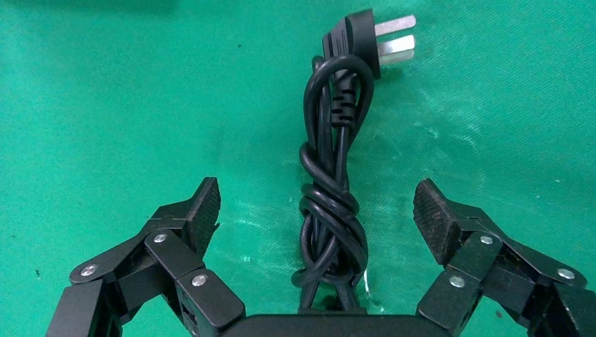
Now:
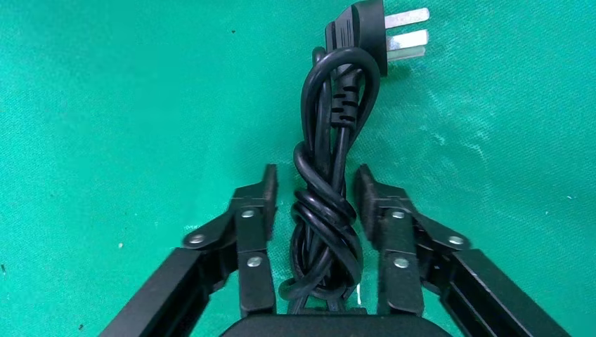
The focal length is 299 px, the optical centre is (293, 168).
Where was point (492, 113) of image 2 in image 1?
[480, 107]
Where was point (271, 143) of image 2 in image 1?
[278, 145]
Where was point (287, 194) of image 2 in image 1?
[294, 191]
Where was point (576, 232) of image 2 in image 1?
[567, 214]
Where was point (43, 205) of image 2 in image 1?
[71, 212]
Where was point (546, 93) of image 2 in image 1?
[528, 86]
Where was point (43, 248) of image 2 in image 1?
[72, 252]
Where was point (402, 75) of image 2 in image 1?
[395, 76]
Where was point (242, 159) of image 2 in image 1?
[252, 161]
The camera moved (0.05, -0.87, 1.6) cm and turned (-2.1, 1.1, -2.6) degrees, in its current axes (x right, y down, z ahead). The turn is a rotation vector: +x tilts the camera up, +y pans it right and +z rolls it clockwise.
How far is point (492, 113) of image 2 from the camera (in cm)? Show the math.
Match in image 1: (480, 107)
Lens distortion: small
With the camera's turn undone = (480, 107) rotated by (2.1, -1.1, 2.6) degrees = (476, 105)
Disparity in x = 476 - 492 = -16 px
Pixels from centre = 476 - 293 = 183 px
Depth = (focal length * move right - pixels from centre * move ahead) / disparity = (299 * 0.05 - 183 * 1.6) / (-16) = (14.95 - 292.8) / (-16) = -277.85 / (-16) = 17.4 cm
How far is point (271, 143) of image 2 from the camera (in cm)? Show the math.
Match in image 1: (278, 145)
Lens distortion: small
With the camera's turn undone = (278, 145) rotated by (2.1, -1.1, 2.6) degrees = (273, 133)
Disparity in y = 133 - 143 = -10 px
Pixels from centre = 133 - 168 = -35 px
Depth = (focal length * move down - pixels from centre * move ahead) / disparity = (299 * (-0.87) - (-35) * 1.6) / (-10) = (-260.13 - (-56)) / (-10) = -204.13 / (-10) = 20.4 cm
